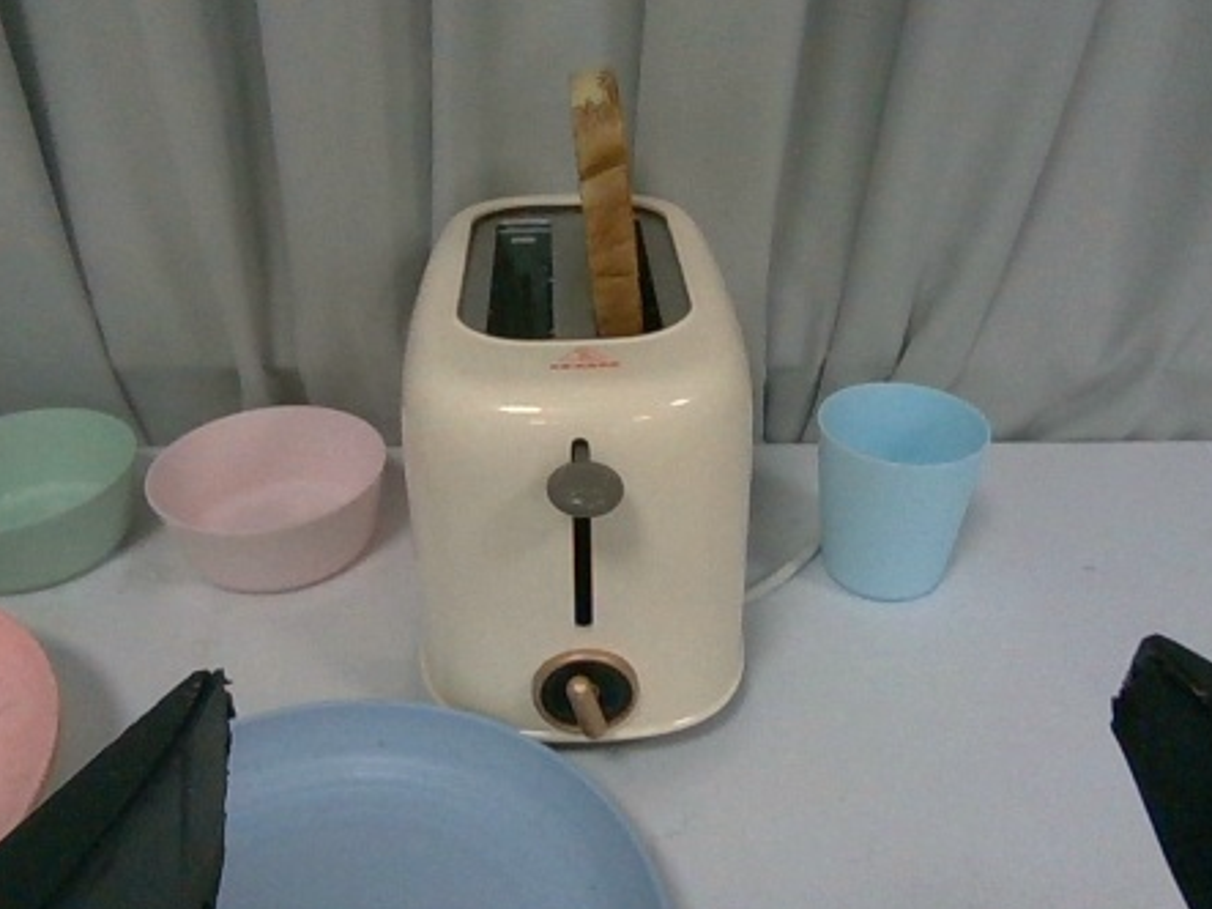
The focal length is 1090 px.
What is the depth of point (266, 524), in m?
0.56
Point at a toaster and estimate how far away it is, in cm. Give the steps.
Pixel: (575, 461)
Opposite edges: (406, 468), (748, 468)
Size in the image = 748 - 406 = 342 px
Physical size ≈ 11.9 cm
Distance from the camera = focal length × physical size / size in the image = 1090 × 11.9 / 342 = 37.9 cm
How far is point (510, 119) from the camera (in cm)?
50.0
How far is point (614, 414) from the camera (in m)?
0.35
